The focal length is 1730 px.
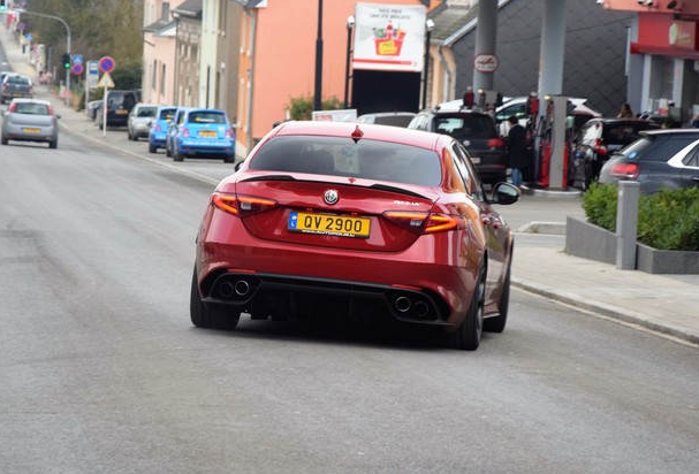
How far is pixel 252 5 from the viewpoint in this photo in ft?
198

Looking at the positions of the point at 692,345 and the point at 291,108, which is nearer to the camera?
the point at 692,345

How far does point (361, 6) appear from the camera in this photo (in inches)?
1857

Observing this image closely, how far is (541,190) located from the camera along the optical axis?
116 ft

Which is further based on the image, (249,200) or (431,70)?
(431,70)

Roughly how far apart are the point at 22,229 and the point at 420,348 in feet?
32.4

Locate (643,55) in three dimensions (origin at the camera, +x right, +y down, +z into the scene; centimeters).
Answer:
(875, -540, 5168)

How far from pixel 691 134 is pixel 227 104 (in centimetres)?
4864

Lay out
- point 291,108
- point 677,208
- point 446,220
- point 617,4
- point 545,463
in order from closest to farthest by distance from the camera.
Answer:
point 545,463
point 446,220
point 677,208
point 617,4
point 291,108

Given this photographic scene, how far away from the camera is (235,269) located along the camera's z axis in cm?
1064

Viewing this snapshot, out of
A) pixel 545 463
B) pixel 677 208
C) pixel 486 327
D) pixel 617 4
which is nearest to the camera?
pixel 545 463

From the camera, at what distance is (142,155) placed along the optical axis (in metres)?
55.5

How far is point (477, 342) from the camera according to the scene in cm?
1120

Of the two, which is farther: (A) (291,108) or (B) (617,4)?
(A) (291,108)

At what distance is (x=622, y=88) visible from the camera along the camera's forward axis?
58.0 m

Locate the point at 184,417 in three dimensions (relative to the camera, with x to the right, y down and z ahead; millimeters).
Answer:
(-752, 823, 7923)

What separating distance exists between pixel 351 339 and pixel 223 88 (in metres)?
60.4

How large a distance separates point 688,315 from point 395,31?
3277 cm

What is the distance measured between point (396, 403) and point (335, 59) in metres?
54.0

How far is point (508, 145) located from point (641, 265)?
16.0m

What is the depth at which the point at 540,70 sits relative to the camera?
3643cm

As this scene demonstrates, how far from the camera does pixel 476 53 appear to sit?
41.8 m

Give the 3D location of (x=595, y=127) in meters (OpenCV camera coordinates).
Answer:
(5.00, -2.23, 35.18)
